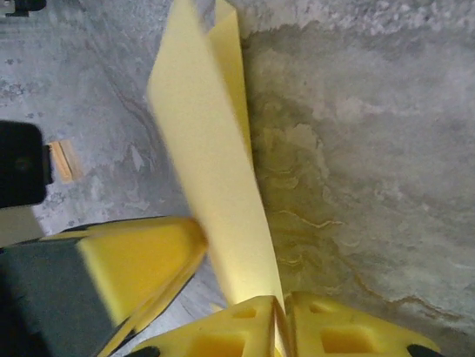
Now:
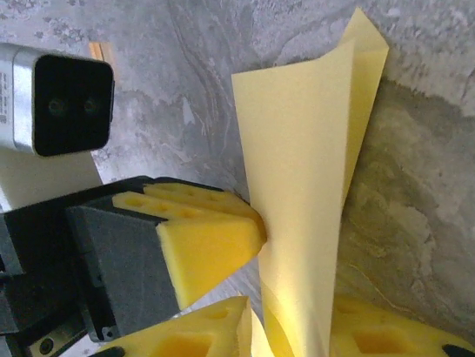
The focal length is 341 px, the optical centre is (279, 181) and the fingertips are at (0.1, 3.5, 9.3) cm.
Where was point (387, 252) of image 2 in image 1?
[298, 178]
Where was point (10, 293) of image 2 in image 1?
out of view
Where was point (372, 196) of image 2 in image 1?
[274, 134]
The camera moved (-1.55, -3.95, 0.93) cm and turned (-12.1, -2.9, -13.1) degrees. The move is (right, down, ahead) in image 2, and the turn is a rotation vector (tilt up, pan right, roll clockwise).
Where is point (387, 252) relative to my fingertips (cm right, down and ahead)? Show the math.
Same point in image 1: (298, 178)
Lens distortion: small
Corrected for the turn = (298, 178) rotated by (12.1, 2.9, 13.1) degrees = (324, 112)
Disparity in y = 112 − 252 = -140 px
Pixels from centre = 112 − 181 = -69 px
Depth = (focal length × move down − pixels from centre × move ahead) ÷ disparity = (341 × (-3.95) − (-69) × 0.93) ÷ (-140) = (-1346.95 − (-64.17)) ÷ (-140) = -1282.78 ÷ (-140) = 9.2 cm
Right of the camera = (x − centre x) × depth ÷ focal length = (387 − 279) × 9.2 ÷ 341 = 2.9 cm
Down from the camera = (y − centre y) × depth ÷ focal length = (252 − 181) × 9.2 ÷ 341 = 1.9 cm
From the fingertips = (right, down, depth) − fingertips = (2.9, 1.9, 9.2) − (0.1, 3.5, 9.3) = (2.8, -1.6, -0.1) cm
Between the fingers? maybe
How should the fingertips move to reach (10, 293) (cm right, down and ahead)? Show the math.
Same point in image 1: out of view, so can't triangulate
Estimated depth ≈ 12.1 cm
Right of the camera ≈ -9.7 cm
Down from the camera ≈ 4.0 cm
From the fingertips = (right, down, depth) − fingertips = (-9.7, 4.0, 12.1) − (0.1, 3.5, 9.3) = (-9.8, 0.5, 2.8) cm
Between the fingers? no
